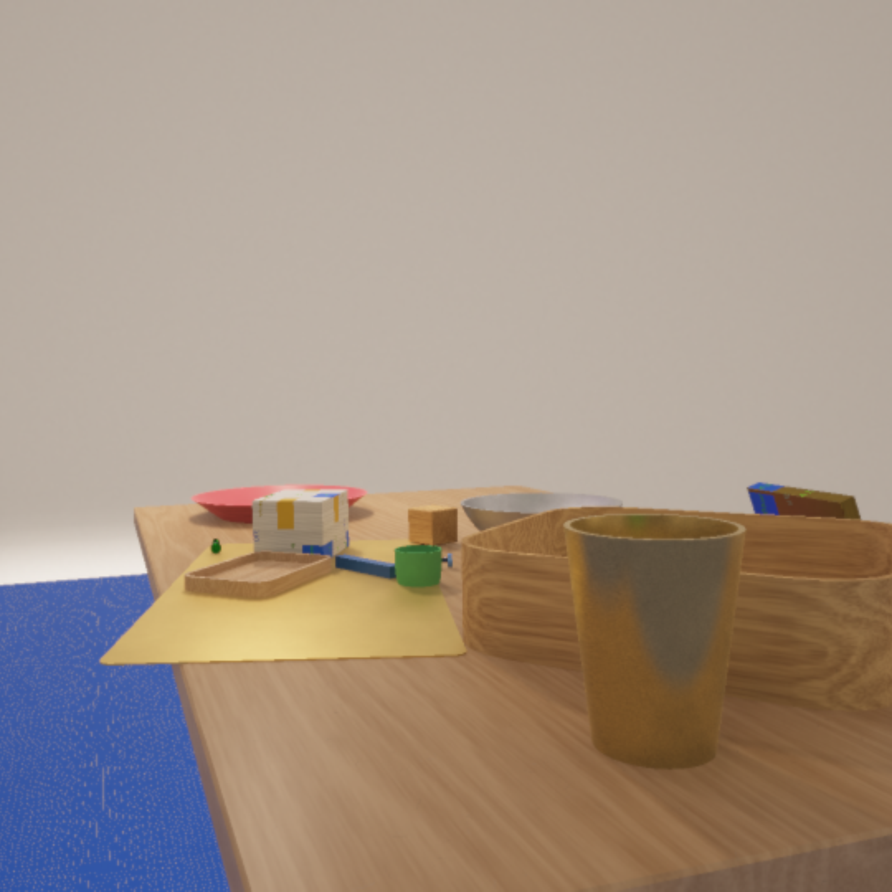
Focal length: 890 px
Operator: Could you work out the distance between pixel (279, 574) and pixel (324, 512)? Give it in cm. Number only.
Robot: 10
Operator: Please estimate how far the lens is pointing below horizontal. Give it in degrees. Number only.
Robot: 4
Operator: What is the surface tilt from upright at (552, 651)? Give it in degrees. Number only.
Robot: 0
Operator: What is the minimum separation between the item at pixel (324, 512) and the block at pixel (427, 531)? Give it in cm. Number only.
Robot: 7
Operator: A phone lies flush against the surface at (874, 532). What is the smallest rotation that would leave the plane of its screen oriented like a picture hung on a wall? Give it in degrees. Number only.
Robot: 1
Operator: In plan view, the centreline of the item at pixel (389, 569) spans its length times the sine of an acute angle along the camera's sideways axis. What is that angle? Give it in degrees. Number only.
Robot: 47
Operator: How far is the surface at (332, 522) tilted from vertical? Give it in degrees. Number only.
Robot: 0
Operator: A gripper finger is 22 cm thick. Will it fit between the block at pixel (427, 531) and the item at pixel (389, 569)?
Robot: no
